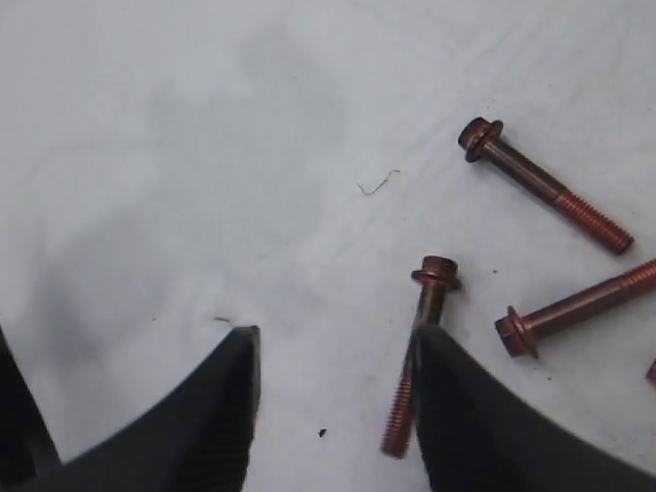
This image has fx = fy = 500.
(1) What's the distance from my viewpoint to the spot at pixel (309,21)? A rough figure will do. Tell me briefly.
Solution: In camera coordinates, the spot at pixel (309,21) has a depth of 27 centimeters.
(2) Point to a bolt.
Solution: (431,303)
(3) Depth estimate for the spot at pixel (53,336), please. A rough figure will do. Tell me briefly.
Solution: Relative to the camera, the spot at pixel (53,336) sits at a depth of 30 centimeters.
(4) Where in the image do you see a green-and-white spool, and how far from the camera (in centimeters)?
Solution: No green-and-white spool in view, so I can't say.
